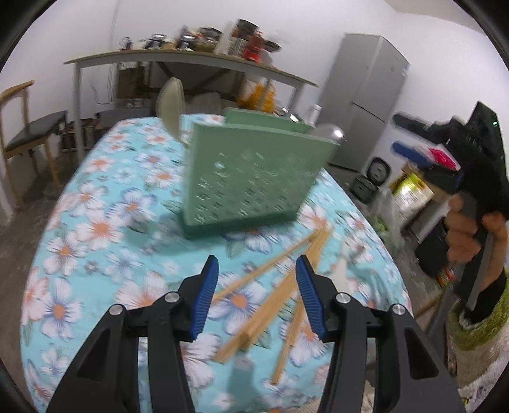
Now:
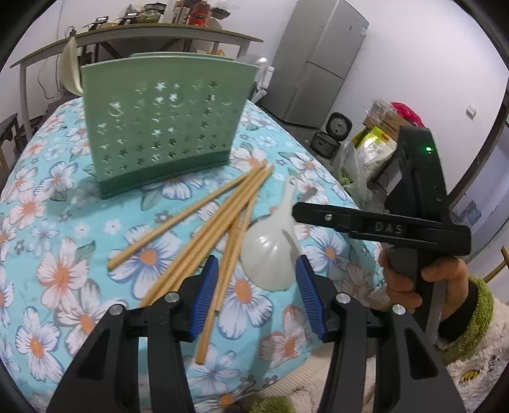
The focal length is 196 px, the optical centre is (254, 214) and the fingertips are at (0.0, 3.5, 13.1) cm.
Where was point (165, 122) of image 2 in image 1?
[258, 184]
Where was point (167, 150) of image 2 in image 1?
[253, 206]
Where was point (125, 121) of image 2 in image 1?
[225, 179]
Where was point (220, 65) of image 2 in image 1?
[310, 143]
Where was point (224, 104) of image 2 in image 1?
[306, 174]
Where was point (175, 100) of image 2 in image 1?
[270, 167]
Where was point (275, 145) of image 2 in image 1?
[332, 203]
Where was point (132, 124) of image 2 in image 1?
[230, 182]
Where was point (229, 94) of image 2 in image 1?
[311, 166]
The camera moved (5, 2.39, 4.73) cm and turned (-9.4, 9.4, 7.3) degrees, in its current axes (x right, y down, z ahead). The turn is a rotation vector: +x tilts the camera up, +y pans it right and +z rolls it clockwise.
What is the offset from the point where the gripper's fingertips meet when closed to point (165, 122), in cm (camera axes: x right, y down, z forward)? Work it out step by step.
Same point in image 1: (258, 184)
Lens distortion: too large to triangulate
Depth by eye ~ 16.3 cm
Right of the camera ~ -8.7 cm
Down from the camera ~ -9.0 cm
From the fingertips = (right, down, depth) - fingertips = (-8.7, -9.0, 16.3) - (0.0, 3.5, 13.1) = (-8.7, -12.5, 3.2) cm
If I closed now, would that point be between the fingertips? no
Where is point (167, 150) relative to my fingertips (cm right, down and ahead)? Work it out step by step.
Same point in image 1: (253, 206)
Lens distortion: too large to triangulate
Depth by eye ~ 18.9 cm
Right of the camera ~ -9.5 cm
Down from the camera ~ -6.9 cm
From the fingertips = (right, down, depth) - fingertips = (-9.5, -6.9, 18.9) - (0.0, 3.5, 13.1) = (-9.5, -10.4, 5.8) cm
If I closed now, would that point be between the fingertips? no
